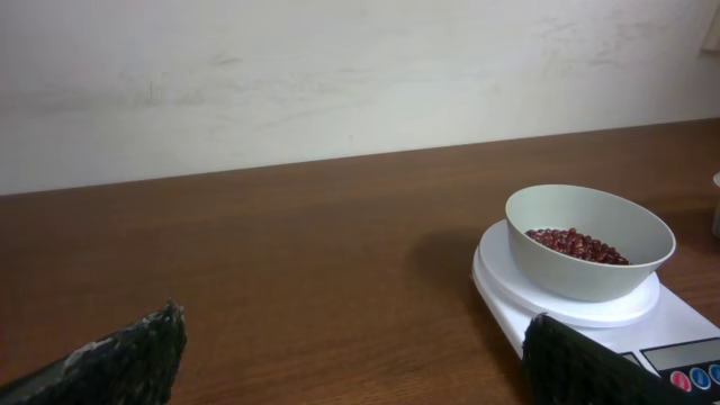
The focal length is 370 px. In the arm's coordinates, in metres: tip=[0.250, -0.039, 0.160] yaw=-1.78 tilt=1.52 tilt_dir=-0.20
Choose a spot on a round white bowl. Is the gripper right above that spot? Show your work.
Round white bowl: at (556, 207)
Where the gripper would land: below the image
Offset right in the image ≈ 0.183 m
Offset up in the image ≈ 0.237 m
Image right, in the arm's axes = (cos(yaw), sin(yaw)) = (cos(-1.78), sin(-1.78)) = (-0.208, -0.978)
Image up, in the arm's axes = (-sin(yaw), cos(yaw)) = (0.978, -0.208)
Move = offset right * image right + offset up * image up = 0.183 * (-0.208, -0.978) + 0.237 * (0.978, -0.208) = (0.194, -0.228) m
New position = tip + move = (0.250, -0.039) + (0.194, -0.228) = (0.444, -0.267) m
Distance to move = sqrt(0.194^2 + (-0.228)^2) = 0.299 m
Lined up (within 0.02 m)? 0.299 >= 0.02, so no
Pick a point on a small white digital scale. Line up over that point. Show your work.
Small white digital scale: at (646, 325)
Where the gripper would land: below the image
Offset right in the image ≈ 0.214 m
Offset up in the image ≈ 0.132 m
Image right, in the arm's axes = (cos(yaw), sin(yaw)) = (cos(-1.78), sin(-1.78)) = (-0.208, -0.978)
Image up, in the arm's axes = (-sin(yaw), cos(yaw)) = (0.978, -0.208)
Move = offset right * image right + offset up * image up = 0.214 * (-0.208, -0.978) + 0.132 * (0.978, -0.208) = (0.085, -0.237) m
New position = tip + move = (0.250, -0.039) + (0.085, -0.237) = (0.335, -0.276) m
Distance to move = sqrt(0.085^2 + (-0.237)^2) = 0.252 m
Lined up to begin with (within 0.02 m)? 0.252 >= 0.02, so no
